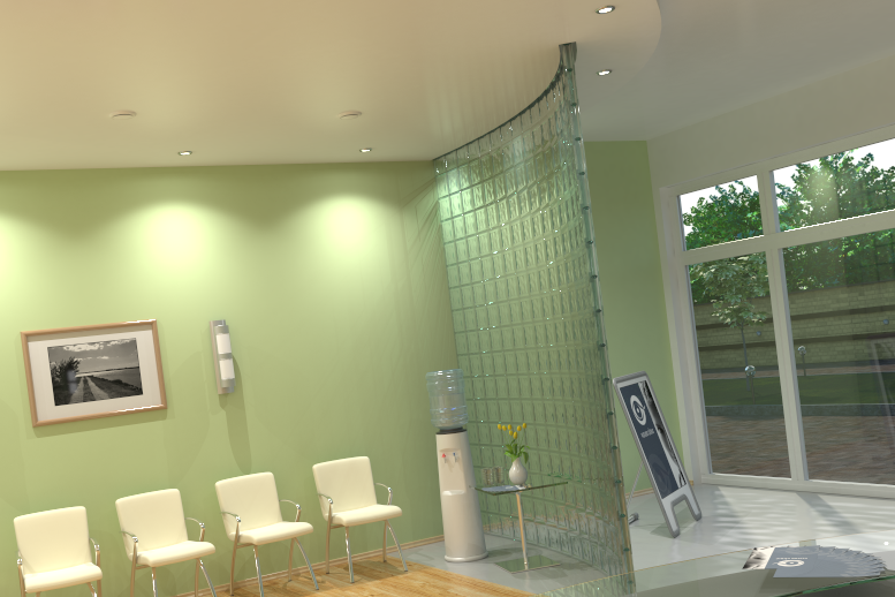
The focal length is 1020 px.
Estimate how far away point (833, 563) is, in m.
2.258
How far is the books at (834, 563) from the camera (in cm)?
227.8
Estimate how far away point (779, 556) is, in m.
2.364
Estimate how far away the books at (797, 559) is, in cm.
235.6
